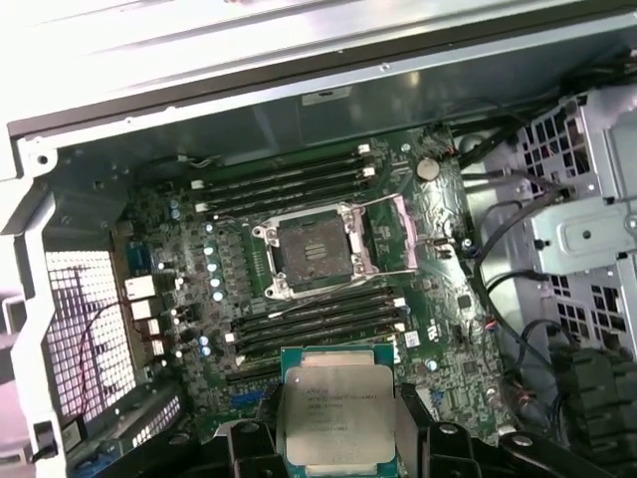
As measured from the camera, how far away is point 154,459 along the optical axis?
9.5cm

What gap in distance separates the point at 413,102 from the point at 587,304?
0.705ft

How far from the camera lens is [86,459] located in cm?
22.7

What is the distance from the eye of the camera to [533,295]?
368mm

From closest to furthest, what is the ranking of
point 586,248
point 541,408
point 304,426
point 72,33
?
point 304,426 → point 586,248 → point 541,408 → point 72,33

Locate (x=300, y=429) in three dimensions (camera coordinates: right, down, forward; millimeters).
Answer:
(-7, 72, 152)

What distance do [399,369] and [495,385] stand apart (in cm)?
8.8

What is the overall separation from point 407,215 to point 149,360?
0.260 metres

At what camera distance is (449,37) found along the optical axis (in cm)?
20.4

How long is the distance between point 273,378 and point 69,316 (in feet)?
0.570

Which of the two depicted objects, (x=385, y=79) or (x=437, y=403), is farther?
(x=437, y=403)

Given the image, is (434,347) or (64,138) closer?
(64,138)

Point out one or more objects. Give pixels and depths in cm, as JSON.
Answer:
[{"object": "cpu", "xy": [338, 408], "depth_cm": 15.2}]

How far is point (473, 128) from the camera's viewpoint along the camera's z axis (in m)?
0.371

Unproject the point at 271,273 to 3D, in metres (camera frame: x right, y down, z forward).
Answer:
(-0.041, 0.026, 0.352)

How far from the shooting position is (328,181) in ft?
1.161

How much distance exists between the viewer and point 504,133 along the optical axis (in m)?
0.364

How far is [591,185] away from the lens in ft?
0.924
